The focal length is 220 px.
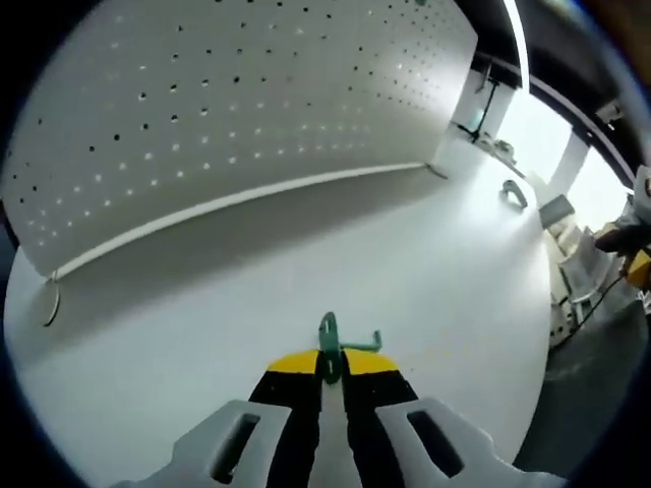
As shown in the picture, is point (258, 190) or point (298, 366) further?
point (258, 190)

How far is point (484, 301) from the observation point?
184 mm

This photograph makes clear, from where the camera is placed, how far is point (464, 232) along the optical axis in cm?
27.0

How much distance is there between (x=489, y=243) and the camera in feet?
0.885

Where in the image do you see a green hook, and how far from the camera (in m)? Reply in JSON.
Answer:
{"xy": [331, 341], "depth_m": 0.115}

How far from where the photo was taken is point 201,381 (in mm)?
95

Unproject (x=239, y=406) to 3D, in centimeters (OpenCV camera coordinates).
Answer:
(-3.0, 5.3, 5.4)

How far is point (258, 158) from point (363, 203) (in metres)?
0.133

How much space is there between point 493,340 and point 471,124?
2285 mm

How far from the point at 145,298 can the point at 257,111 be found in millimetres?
183

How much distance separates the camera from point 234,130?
15.8cm

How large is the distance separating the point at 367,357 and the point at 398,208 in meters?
0.214

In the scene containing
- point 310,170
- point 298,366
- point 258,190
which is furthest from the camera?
point 310,170

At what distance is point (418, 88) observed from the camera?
247mm

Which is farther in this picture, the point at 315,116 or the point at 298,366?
the point at 315,116

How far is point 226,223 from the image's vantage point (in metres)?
0.188

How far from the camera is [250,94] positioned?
0.464 ft

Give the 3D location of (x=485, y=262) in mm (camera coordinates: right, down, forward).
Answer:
(209, 19, 232)

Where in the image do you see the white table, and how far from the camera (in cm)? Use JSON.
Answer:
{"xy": [305, 264], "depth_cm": 17.5}
